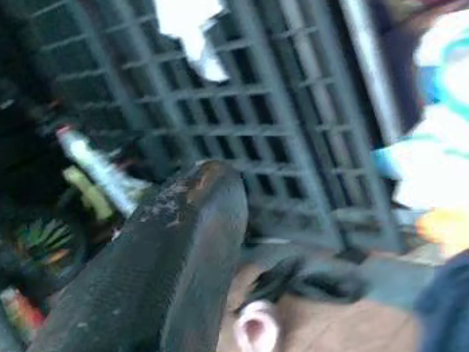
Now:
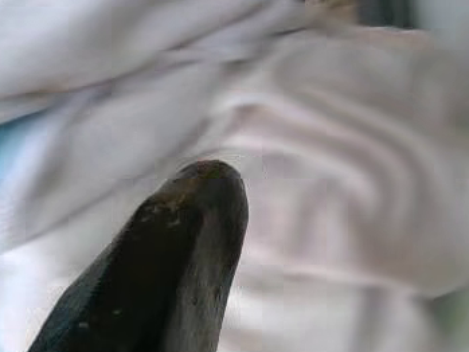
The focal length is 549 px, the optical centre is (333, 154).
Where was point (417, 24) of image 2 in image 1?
out of view
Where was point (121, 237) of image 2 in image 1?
on the gripper
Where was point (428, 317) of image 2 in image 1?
out of view
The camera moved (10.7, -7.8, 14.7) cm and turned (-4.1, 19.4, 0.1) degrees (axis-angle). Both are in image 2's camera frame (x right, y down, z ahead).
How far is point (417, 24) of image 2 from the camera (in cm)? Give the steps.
In image 1: out of view, so can't triangulate
Depth ≈ 83.0 cm
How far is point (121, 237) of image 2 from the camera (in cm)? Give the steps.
In image 1: it moves with the camera, so can't triangulate
Depth ≈ 7.2 cm
